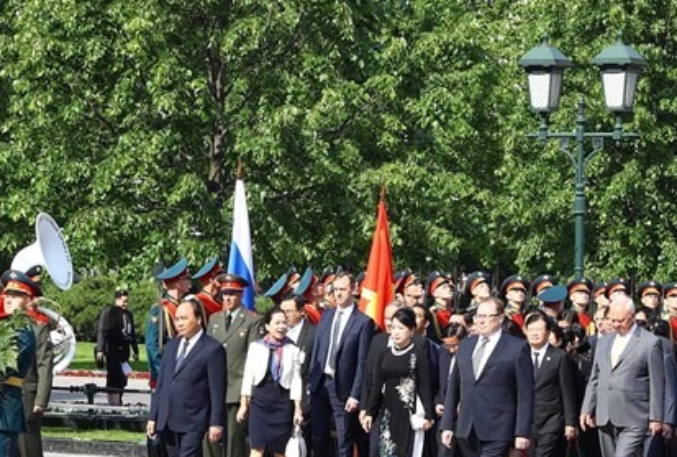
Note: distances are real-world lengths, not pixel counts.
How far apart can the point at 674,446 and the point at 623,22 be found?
82.1ft

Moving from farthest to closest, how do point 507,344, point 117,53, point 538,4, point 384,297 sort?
1. point 538,4
2. point 117,53
3. point 384,297
4. point 507,344

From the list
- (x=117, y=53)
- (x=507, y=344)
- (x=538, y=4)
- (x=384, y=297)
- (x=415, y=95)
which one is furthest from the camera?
(x=538, y=4)

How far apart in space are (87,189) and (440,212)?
6764 mm

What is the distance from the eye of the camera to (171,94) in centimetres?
3221

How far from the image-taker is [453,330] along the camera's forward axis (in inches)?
821

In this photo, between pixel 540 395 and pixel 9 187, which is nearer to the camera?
pixel 540 395

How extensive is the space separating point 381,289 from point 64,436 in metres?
6.57

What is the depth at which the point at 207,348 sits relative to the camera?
18.0 meters

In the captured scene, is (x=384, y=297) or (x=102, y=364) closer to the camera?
(x=384, y=297)

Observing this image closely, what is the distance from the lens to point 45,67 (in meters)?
33.2

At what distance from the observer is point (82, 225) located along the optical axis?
32390mm

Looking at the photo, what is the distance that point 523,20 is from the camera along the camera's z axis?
49477 mm

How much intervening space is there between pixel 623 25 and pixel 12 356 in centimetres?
3025

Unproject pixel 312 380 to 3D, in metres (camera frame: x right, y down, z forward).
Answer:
(-0.23, 1.35, 20.45)

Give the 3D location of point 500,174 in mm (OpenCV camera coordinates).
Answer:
(3219, -1073, 45636)

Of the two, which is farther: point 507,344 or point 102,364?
point 102,364

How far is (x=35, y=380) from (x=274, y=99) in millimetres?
15205

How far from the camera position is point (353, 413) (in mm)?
19984

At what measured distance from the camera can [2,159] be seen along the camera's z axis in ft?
113

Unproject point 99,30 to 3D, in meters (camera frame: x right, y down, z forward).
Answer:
(-3.47, -2.87, 33.33)

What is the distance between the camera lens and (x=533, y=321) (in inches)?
755

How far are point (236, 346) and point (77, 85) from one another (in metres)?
13.0
